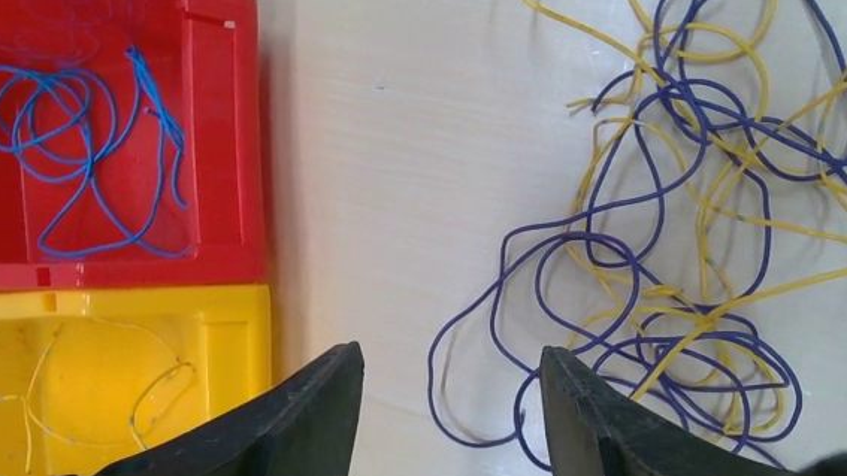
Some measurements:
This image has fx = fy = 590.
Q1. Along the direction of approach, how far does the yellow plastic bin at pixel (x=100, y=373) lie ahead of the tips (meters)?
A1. 0.078 m in the pointing direction.

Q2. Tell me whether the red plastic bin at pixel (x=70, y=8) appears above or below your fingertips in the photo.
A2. In the photo, the red plastic bin at pixel (x=70, y=8) is above the fingertips.

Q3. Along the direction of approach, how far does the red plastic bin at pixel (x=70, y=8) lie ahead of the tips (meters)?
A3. 0.147 m in the pointing direction.

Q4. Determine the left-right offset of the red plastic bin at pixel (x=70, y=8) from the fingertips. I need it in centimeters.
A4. 15.0 cm to the left or so.

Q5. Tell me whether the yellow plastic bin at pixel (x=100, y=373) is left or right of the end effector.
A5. Left!

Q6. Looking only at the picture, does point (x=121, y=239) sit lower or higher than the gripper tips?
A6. Point (x=121, y=239) is higher in the picture.

